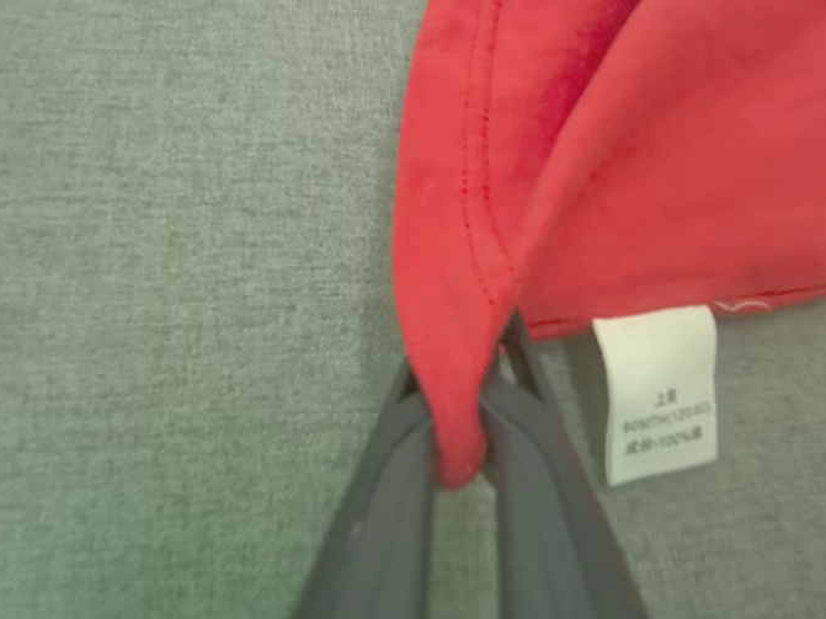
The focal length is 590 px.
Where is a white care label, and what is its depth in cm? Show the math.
Pixel: (660, 390)
Edge pixels: (653, 313), (668, 471)
Size in pixels = √((668 − 653)² + (471 − 313)²) = 159 px
Physical size ≈ 3.3 cm
Distance from the camera = focal length × physical size / size in pixels = 590 × 3.3 / 159 = 12.2 cm
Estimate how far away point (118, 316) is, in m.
0.110
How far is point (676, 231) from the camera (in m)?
0.143
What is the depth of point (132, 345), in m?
0.108
